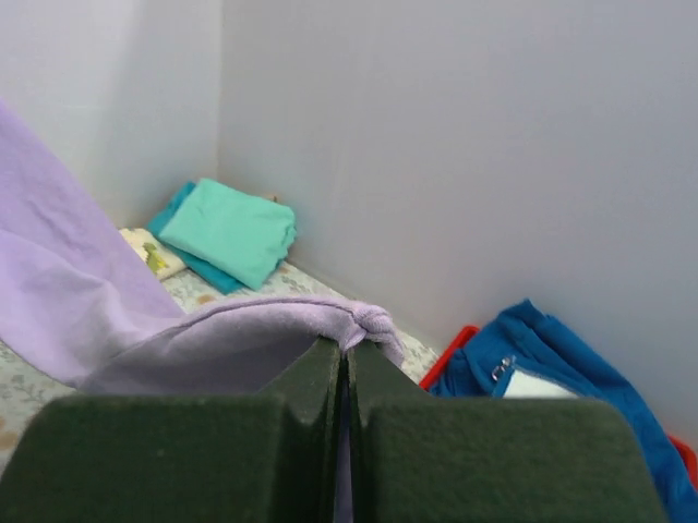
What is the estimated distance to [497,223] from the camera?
2.565 ft

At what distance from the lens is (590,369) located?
0.74 metres

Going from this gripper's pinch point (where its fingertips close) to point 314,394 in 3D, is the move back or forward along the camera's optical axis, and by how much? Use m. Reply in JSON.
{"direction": "back", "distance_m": 0.071}

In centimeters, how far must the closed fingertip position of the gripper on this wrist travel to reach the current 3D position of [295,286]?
87.0

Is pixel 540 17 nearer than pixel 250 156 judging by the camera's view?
Yes

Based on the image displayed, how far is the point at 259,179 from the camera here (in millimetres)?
1080

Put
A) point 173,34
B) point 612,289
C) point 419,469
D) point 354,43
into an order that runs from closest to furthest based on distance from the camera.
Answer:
point 419,469
point 612,289
point 354,43
point 173,34

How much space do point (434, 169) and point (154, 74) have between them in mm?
612

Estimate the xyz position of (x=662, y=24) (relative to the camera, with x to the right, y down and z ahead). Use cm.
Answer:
(41.6, -32.1, 56.3)

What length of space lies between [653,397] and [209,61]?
1.13m

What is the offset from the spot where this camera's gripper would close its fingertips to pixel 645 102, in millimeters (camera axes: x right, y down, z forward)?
(420, -251, 451)

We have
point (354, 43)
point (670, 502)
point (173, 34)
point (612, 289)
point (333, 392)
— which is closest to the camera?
point (333, 392)

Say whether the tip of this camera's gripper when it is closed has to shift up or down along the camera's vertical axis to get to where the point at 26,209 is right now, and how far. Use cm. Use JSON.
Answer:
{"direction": "up", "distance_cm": 6.0}

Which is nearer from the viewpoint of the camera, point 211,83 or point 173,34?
point 173,34

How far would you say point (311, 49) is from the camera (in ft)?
2.85

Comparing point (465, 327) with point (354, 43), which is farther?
point (465, 327)

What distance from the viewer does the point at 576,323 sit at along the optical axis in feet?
2.51

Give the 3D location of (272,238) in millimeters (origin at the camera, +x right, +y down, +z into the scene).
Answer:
(-178, -65, 991)

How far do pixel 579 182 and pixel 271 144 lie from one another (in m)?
0.67

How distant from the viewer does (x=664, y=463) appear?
0.65 metres

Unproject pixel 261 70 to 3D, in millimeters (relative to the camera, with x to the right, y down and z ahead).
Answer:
(-198, -440, 955)

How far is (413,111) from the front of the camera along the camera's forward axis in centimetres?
79.5

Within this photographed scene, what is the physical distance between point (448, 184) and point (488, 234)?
0.12 m

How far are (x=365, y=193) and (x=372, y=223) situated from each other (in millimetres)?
68

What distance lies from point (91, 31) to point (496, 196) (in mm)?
780

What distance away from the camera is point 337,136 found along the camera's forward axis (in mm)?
908

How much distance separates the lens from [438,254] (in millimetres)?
871
